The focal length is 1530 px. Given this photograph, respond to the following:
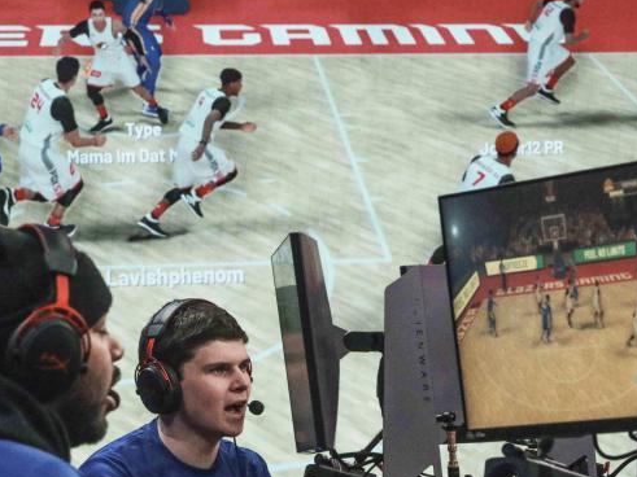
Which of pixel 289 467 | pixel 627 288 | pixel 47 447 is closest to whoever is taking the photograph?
pixel 47 447

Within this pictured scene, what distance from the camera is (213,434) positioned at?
3623 millimetres

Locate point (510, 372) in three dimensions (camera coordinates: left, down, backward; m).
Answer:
(-0.33, 0.23, -2.61)

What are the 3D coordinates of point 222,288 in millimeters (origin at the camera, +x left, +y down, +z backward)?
(472, 246, -7528)

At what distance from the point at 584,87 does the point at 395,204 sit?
128 centimetres

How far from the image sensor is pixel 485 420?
8.66 ft

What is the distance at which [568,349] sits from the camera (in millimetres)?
2540

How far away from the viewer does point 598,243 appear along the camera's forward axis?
2.53 m

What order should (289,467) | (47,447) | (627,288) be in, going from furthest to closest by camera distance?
(289,467) > (627,288) > (47,447)

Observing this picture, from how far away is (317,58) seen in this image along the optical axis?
26.5 ft

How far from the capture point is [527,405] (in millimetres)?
2578

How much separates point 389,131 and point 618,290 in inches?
216

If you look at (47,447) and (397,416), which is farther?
(397,416)

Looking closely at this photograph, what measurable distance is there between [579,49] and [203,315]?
5077 mm

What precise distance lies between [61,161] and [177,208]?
0.61 metres

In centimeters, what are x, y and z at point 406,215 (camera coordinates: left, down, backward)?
(-45, -12, -778)

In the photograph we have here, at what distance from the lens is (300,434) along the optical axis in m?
3.13

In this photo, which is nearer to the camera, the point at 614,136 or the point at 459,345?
the point at 459,345

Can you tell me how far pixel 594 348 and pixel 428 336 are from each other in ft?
1.52

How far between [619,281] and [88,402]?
3.12ft

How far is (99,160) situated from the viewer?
775cm

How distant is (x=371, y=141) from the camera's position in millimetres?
7909

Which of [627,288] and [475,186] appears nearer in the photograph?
[627,288]
